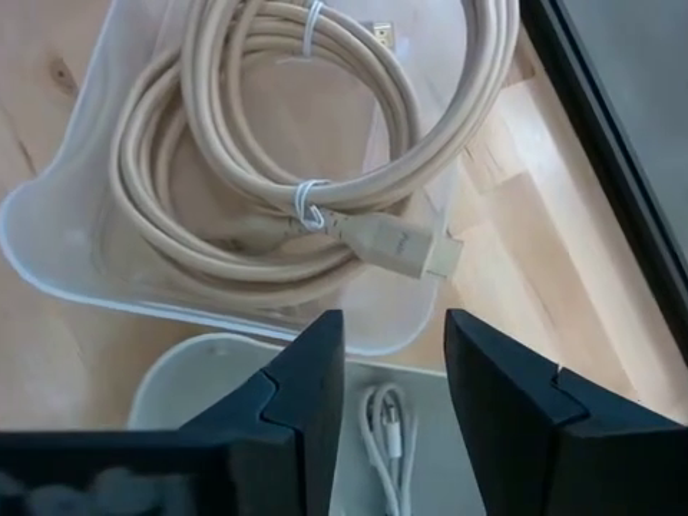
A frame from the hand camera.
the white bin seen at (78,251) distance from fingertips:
16.7 cm.
